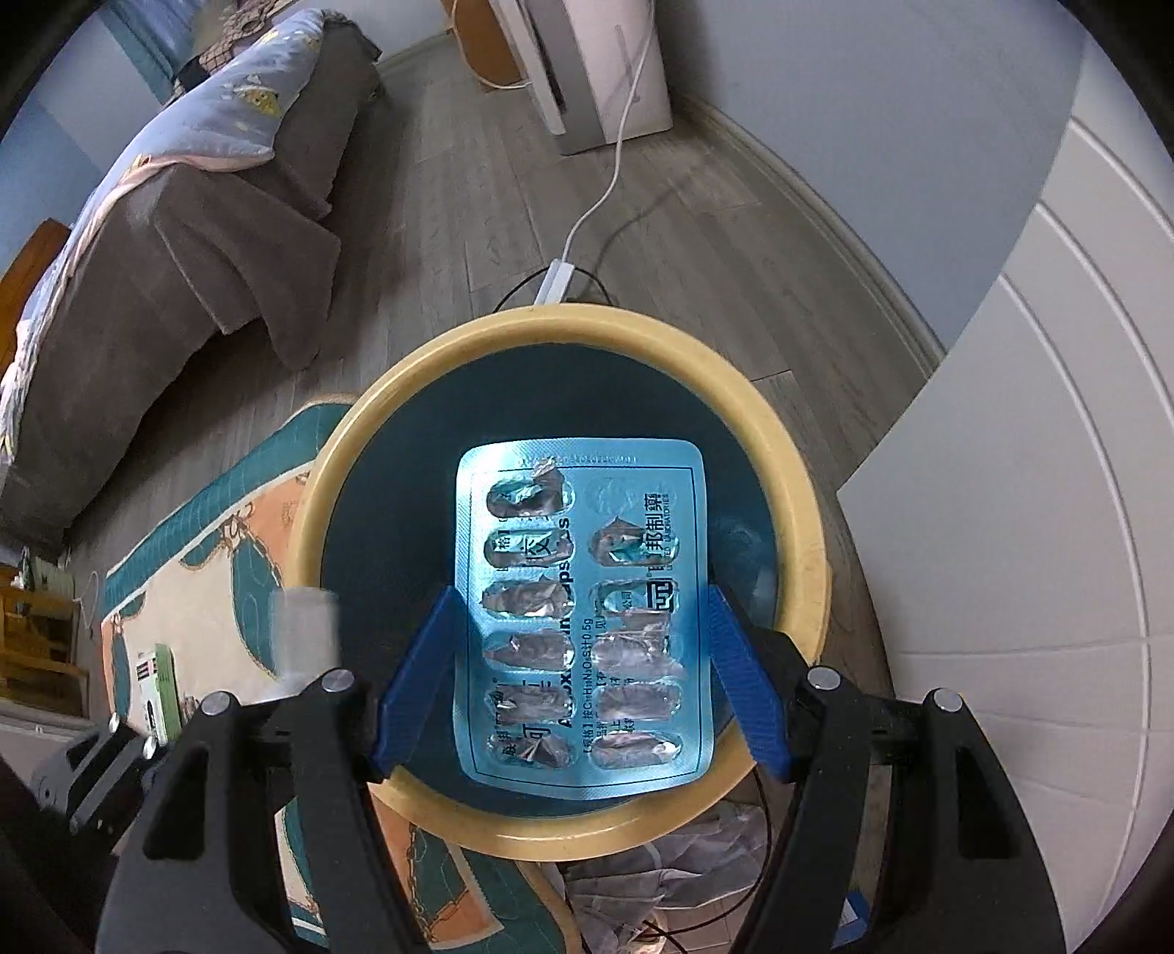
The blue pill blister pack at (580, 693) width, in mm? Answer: 61mm.
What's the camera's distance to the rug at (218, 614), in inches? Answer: 10.1in.
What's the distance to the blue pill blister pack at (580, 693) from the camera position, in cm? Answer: 10.2cm.
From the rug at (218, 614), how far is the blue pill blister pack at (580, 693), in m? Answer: 0.325m.
